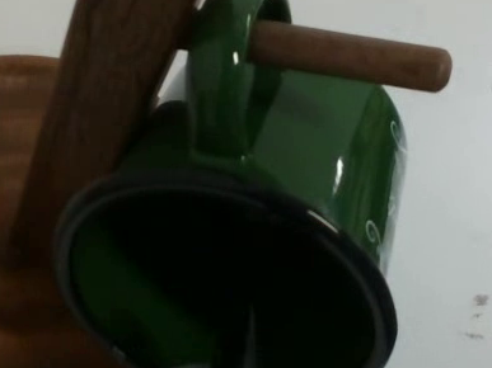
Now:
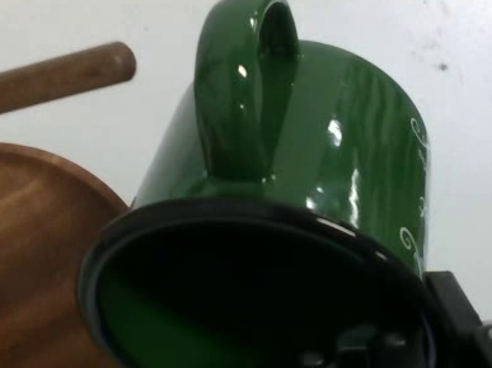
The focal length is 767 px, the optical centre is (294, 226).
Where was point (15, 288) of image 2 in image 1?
hidden
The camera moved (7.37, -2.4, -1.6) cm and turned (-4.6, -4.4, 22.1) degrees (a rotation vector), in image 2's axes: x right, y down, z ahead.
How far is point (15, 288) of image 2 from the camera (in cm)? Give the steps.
Match in image 1: hidden, so can't triangulate
Depth by eye ~ 31.0 cm
